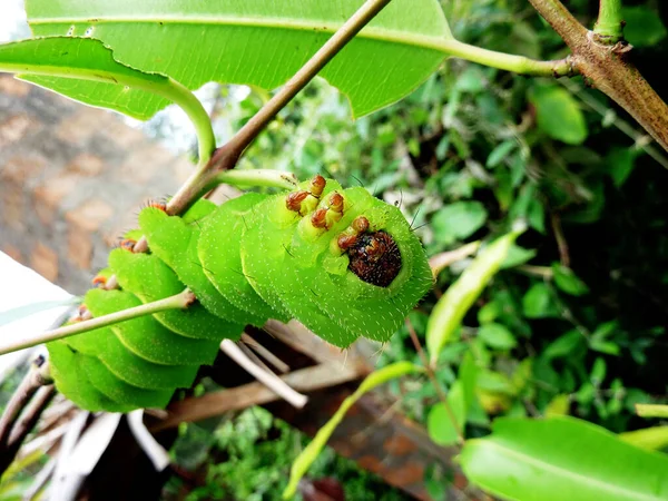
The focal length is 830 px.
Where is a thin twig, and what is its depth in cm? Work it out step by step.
Pixel: (435, 381)
Opposite edges: (406, 318), (463, 442)
Apparent size = sqrt((463 - 406)^2 + (442 - 318)^2) = 136 px
Real size: about 4.0 cm
Depth = focal length * real size / apparent size = 830 * 4.0 / 136 = 24.4 cm
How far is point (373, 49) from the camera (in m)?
0.151
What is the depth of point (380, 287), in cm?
11.8
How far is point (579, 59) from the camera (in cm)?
11.0
